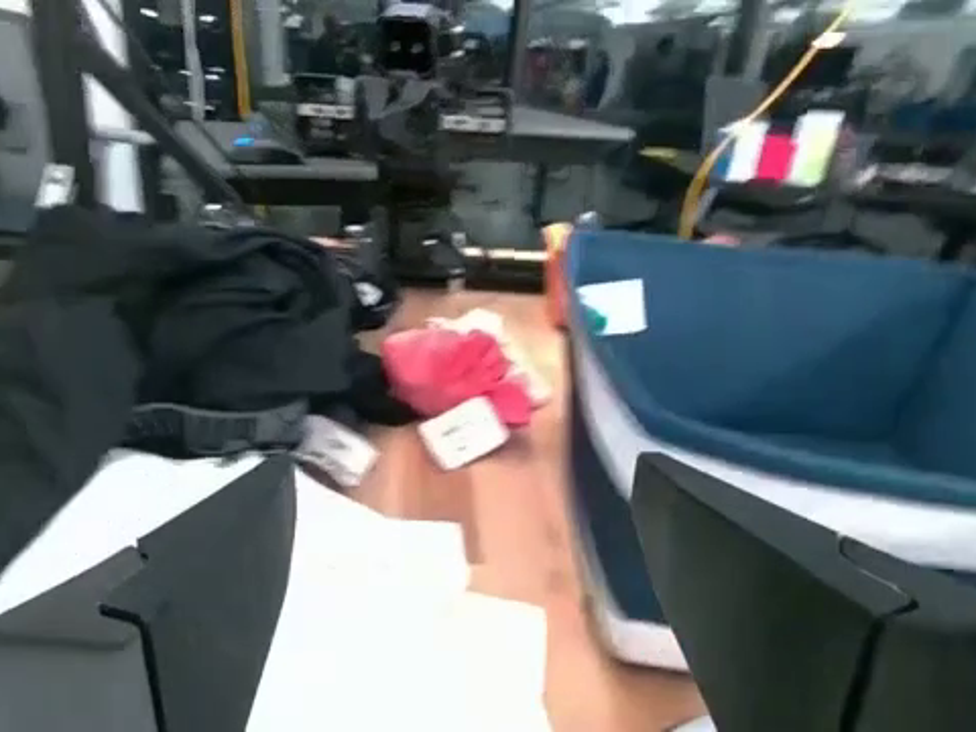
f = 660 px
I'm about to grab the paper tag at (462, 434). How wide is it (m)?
About 0.036 meters.
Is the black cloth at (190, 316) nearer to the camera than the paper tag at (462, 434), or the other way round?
The black cloth.
